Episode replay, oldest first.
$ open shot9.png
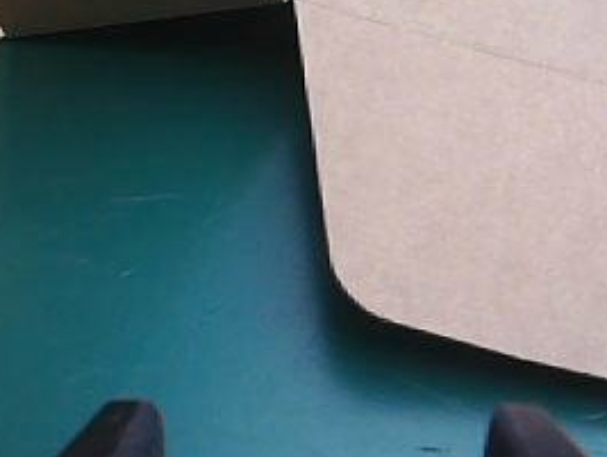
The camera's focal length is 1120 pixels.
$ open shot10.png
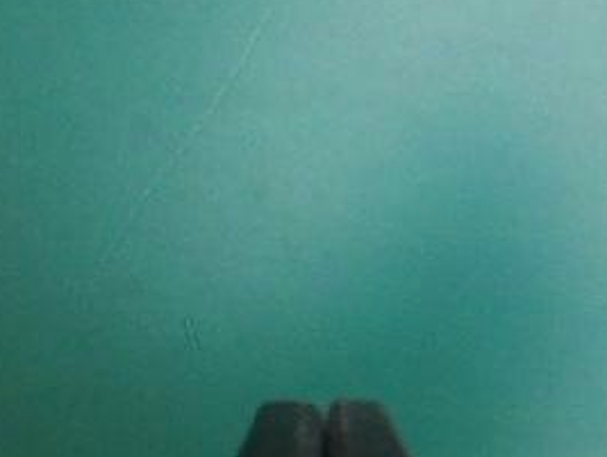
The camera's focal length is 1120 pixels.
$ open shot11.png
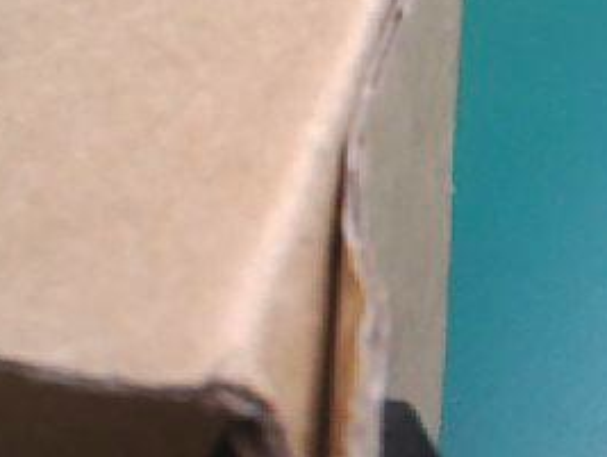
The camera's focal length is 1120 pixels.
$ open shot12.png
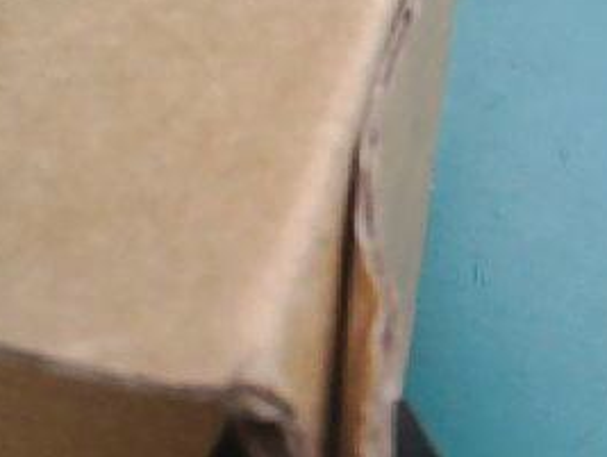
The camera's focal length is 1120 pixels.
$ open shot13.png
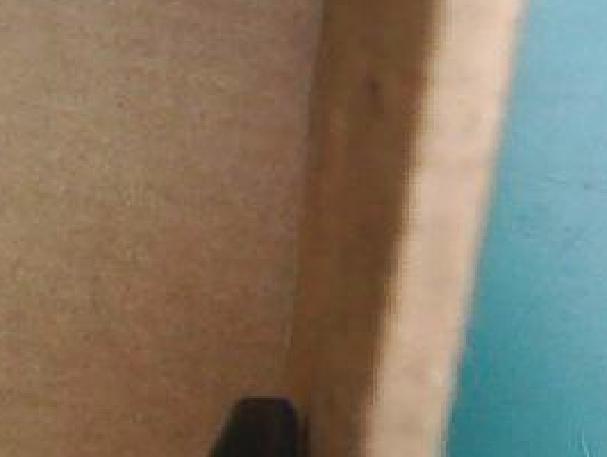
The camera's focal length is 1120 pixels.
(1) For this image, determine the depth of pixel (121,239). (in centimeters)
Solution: around 18 centimetres
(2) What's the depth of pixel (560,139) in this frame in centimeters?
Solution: around 23 centimetres
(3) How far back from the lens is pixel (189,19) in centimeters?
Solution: around 17 centimetres
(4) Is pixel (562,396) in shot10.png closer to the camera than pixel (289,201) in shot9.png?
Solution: yes
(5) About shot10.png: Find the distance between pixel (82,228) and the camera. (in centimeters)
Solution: around 26 centimetres
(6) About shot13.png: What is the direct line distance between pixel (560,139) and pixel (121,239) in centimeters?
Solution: around 10 centimetres
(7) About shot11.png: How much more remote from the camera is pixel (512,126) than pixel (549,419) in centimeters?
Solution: around 6 centimetres
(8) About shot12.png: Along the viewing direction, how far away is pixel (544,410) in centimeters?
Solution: around 27 centimetres
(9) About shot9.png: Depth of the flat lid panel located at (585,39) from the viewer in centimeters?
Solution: around 34 centimetres
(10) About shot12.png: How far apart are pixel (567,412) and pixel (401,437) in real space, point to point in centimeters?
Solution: around 17 centimetres
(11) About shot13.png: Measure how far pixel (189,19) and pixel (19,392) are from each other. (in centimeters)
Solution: around 6 centimetres
